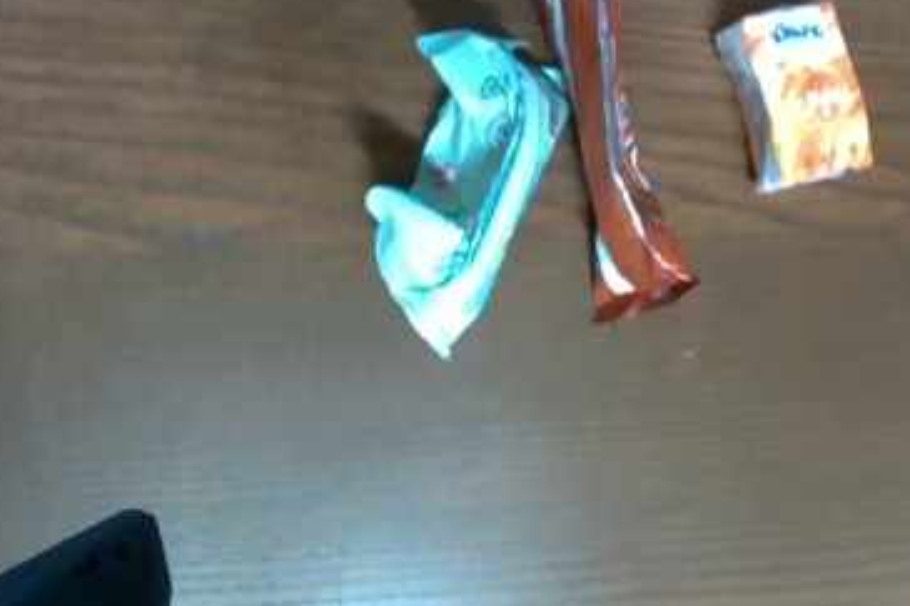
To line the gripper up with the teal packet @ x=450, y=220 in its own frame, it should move 1.3 inches to the left and 1.5 inches down.
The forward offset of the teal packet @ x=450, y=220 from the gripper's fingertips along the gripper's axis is 7.7 inches.
